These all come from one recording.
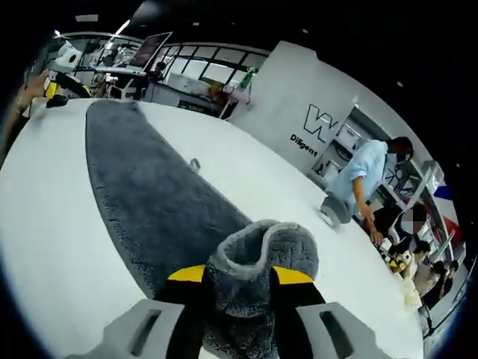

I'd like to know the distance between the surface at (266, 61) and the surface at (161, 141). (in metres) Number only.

2.87

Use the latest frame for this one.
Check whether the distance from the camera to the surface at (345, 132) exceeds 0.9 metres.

Yes

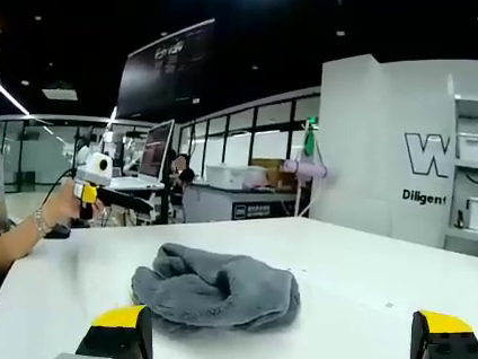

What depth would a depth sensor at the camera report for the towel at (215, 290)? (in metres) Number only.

0.26

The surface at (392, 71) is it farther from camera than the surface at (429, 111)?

Yes

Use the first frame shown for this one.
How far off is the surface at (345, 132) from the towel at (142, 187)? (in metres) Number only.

2.17

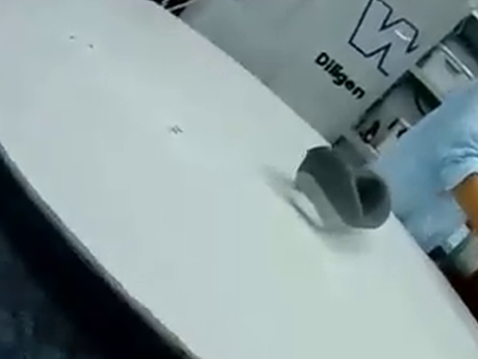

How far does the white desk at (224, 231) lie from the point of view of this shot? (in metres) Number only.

0.29

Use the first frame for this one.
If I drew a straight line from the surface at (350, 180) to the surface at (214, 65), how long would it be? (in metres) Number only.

4.17

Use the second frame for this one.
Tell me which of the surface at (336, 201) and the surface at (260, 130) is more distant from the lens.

surface at (260, 130)

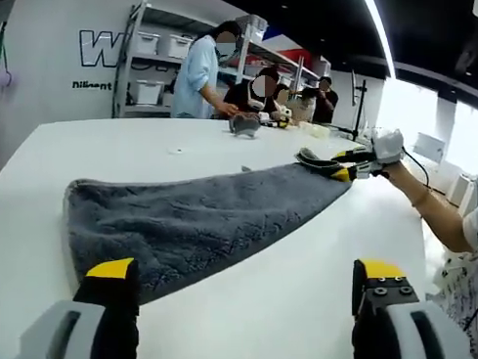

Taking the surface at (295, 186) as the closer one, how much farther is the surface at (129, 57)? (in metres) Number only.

1.13

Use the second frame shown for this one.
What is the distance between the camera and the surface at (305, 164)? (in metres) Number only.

2.33

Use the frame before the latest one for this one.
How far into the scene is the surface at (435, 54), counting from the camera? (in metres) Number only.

1.62

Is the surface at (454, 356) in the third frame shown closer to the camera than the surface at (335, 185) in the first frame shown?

Yes

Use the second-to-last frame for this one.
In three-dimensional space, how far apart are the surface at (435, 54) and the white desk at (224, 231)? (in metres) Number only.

1.93

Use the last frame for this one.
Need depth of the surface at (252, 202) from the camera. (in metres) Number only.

0.31

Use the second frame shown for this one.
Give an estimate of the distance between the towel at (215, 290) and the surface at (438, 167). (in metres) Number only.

2.54

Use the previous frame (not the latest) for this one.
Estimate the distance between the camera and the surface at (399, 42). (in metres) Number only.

2.14

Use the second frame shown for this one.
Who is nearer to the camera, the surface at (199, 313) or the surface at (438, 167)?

surface at (199, 313)

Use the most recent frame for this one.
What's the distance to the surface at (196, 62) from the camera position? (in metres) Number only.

1.18

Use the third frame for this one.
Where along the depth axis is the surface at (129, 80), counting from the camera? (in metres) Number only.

0.41

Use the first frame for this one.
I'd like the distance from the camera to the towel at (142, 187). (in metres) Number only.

0.16

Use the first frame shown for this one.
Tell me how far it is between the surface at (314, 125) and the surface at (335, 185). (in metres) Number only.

1.67

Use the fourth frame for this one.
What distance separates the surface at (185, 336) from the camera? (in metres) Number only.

0.12

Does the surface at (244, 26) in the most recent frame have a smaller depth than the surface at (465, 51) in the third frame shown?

No

